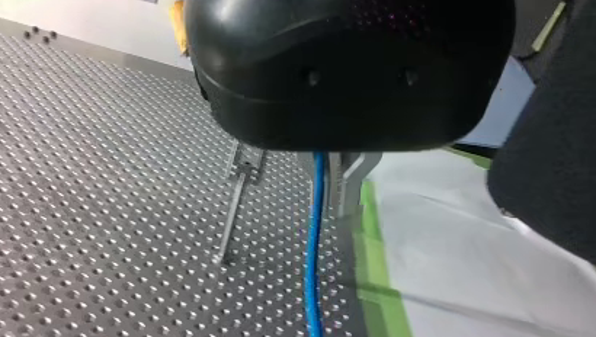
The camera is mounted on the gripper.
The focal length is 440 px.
the clip seen at (239, 189) to the spot at (508, 166) straight line ... 59.4 cm.
the clip seen at (239, 189) distance to camera ... 41.5 cm.
the spot at (542, 61) depth from viewpoint ... 115.5 cm.
depth reading for the spot at (508, 166) ... 81.2 cm.
